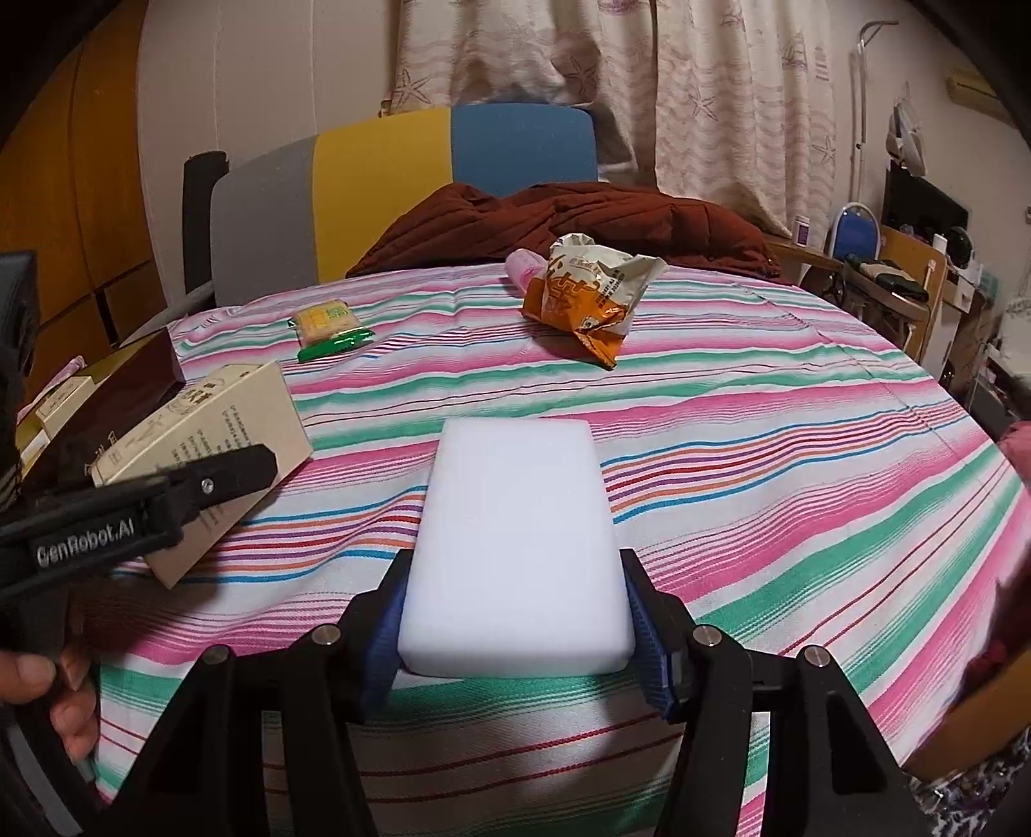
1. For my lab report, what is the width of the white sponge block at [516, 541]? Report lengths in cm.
Somewhere near 5.8 cm.
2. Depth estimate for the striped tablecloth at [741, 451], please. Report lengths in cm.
17.0 cm, roughly.
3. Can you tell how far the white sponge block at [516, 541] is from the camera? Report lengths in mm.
About 109 mm.
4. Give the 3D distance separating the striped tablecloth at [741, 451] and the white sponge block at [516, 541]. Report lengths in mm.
About 128 mm, straight-line.
